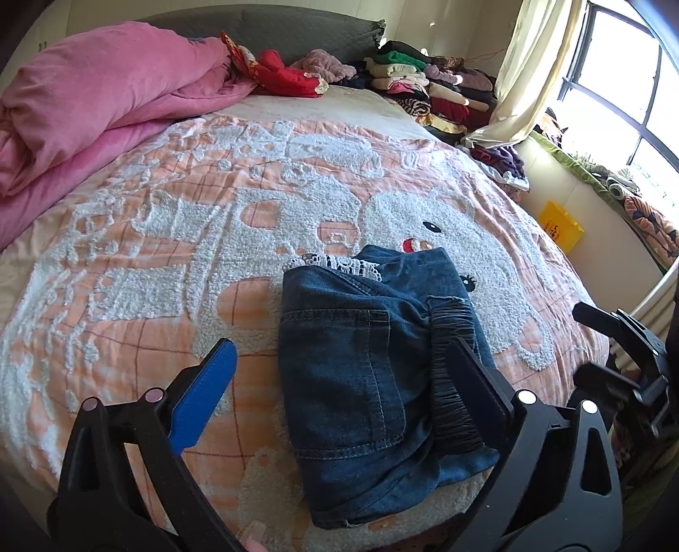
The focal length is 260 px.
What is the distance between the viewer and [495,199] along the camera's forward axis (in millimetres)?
520

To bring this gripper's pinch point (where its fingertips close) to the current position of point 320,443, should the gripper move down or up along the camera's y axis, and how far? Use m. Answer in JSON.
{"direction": "down", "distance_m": 0.065}

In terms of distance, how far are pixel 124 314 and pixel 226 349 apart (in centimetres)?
15.6

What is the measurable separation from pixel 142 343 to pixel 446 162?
2.421ft

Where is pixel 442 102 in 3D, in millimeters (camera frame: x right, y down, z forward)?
(708, -1153, 1415)

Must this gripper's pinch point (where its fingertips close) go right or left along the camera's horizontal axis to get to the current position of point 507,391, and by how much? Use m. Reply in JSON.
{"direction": "right", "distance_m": 0.057}

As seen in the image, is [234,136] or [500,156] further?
[500,156]

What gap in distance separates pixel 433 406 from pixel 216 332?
0.167 meters

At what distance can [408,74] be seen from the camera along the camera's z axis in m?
1.328

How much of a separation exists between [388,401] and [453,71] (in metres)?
2.104

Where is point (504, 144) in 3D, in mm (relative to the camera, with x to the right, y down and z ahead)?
(1085, -828, 1316)

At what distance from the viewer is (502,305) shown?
0.928 feet

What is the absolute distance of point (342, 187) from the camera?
37.8 cm

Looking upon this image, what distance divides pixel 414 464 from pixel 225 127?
0.610 m

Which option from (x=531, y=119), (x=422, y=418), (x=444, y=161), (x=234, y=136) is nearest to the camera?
(x=422, y=418)

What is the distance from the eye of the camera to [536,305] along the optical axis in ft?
1.002

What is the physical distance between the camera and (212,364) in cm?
8.9

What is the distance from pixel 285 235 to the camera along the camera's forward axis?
11.03 inches

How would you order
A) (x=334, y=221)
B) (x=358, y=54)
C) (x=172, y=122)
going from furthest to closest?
(x=358, y=54) → (x=172, y=122) → (x=334, y=221)

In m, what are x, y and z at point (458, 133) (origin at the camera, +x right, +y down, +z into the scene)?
(0.848, -0.973, 1.522)

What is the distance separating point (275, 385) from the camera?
17.4cm

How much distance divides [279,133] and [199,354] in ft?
1.533

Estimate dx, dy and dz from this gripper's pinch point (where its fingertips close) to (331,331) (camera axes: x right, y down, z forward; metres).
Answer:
(-0.005, 0.003, 0.032)

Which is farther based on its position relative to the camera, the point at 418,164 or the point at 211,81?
the point at 211,81

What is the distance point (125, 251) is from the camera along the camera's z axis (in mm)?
217

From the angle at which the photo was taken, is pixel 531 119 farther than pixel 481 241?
Yes

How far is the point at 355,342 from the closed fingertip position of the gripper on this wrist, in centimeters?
3.5
